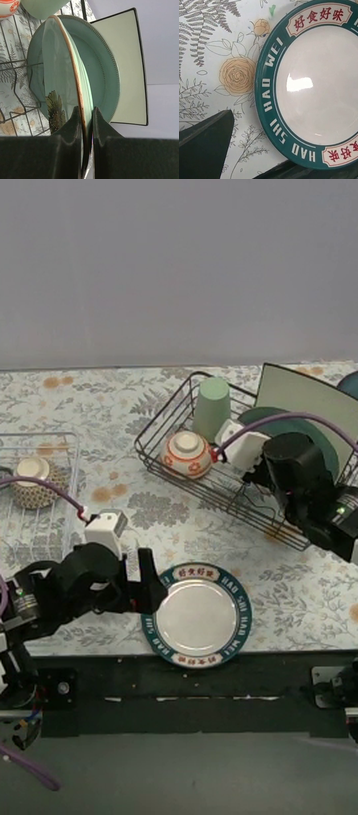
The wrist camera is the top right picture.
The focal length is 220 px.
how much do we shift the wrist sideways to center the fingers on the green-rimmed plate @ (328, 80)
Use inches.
1.5 inches right, approximately.

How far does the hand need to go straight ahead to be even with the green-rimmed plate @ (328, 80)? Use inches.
Estimated 4.1 inches.

